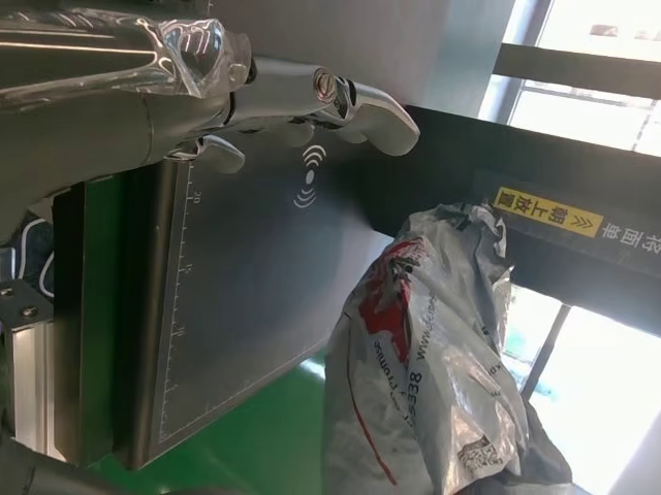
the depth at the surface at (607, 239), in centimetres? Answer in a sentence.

The surface at (607, 239) sits 38.3 centimetres from the camera.

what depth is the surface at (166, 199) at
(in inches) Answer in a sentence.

The range from the camera to the surface at (166, 199) is 9.5 inches.

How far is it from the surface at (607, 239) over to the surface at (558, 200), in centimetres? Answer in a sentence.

The 3D distance between the surface at (607, 239) and the surface at (558, 200) comes to 5.0 centimetres.

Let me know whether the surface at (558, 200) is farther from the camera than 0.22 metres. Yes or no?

yes

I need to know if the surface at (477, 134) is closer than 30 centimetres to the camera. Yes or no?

no

